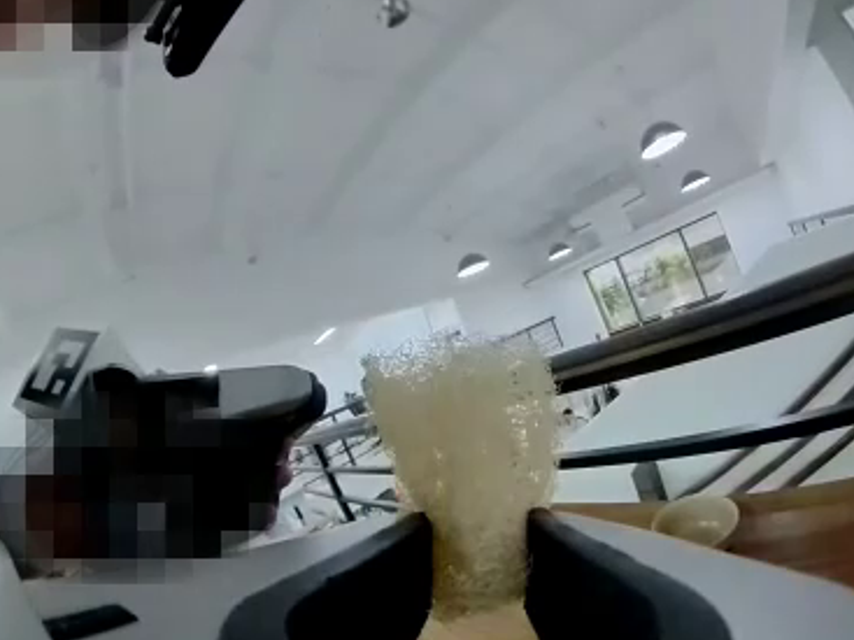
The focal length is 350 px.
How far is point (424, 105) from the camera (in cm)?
318.3
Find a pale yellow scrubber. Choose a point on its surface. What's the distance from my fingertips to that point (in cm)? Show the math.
Where the fingertips would meet: at (455, 508), depth ≈ 10.7 cm
Pale yellow scrubber: at (466, 415), depth ≈ 10.7 cm
Ahead = object depth - fingertip depth = 10.7 - 10.7 = 0.0 cm
Right of the fingertips ≈ 0.4 cm
Down from the fingertips ≈ -3.1 cm
Straight-line distance = √(ahead² + right² + down²) = √(0.0² + 0.4² + (-3.1)²) = 3.1 cm
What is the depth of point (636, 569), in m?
0.066
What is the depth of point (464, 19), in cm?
235.2
